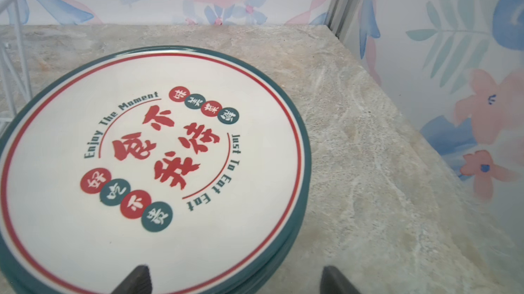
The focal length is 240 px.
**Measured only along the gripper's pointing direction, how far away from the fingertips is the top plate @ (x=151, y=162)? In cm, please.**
8.2 cm

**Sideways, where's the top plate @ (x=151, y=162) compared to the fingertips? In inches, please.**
left by 2.2 in

